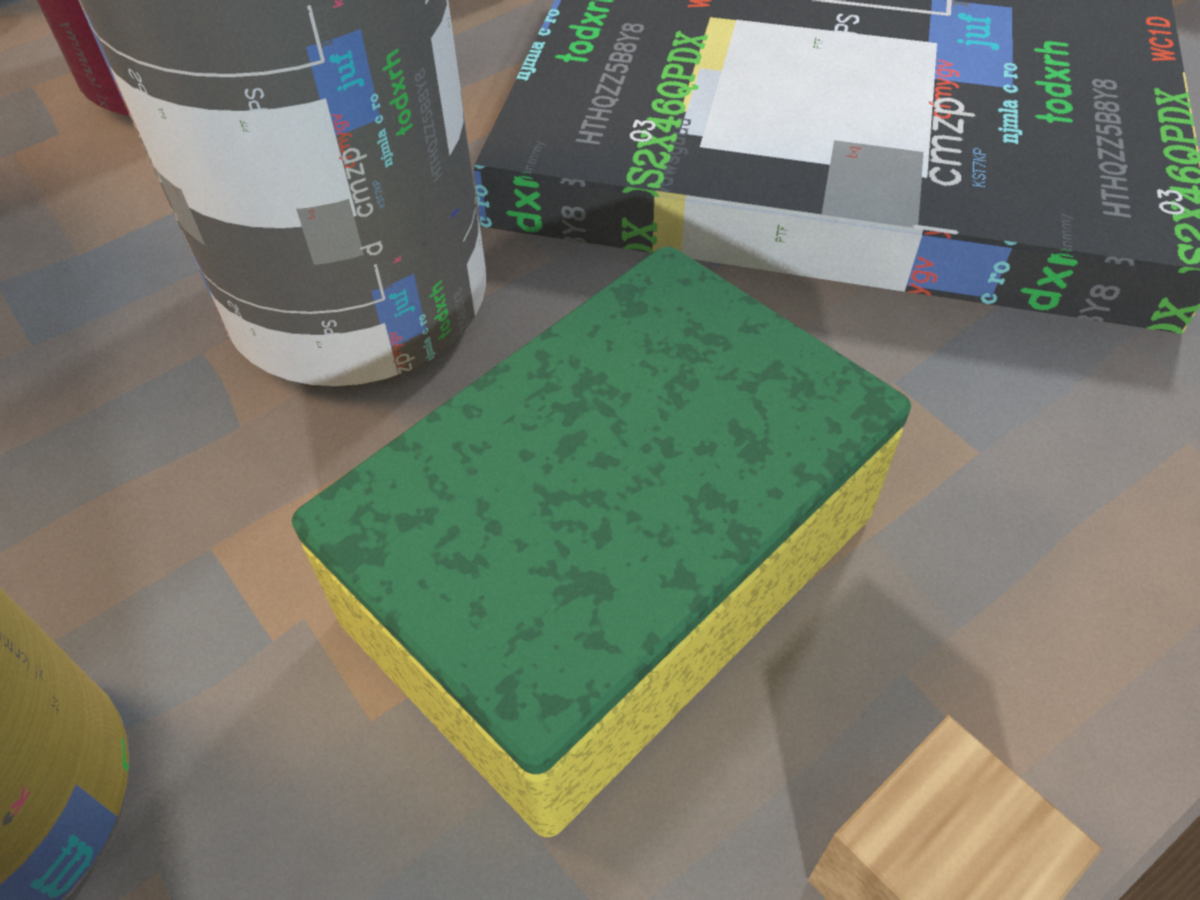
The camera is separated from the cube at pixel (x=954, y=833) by 14.9 cm.
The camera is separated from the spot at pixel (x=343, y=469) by 22.5 cm.
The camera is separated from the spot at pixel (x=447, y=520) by 17.0 cm.
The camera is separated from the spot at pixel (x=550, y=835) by 17.4 cm.
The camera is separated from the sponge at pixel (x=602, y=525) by 16.9 cm.
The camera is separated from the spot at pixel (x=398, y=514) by 17.1 cm.
